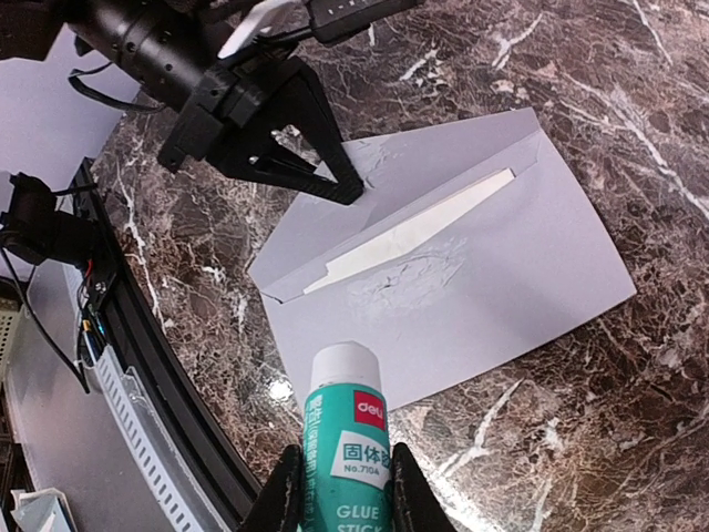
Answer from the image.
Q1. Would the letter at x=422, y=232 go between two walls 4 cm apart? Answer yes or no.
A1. Yes

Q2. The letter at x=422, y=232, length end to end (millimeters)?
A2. ~156 mm

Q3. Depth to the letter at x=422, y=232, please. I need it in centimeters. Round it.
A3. ~23 cm

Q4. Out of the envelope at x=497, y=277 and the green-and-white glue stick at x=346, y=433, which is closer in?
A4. The green-and-white glue stick

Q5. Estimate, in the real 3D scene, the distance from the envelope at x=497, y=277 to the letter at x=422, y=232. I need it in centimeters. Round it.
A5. ~5 cm

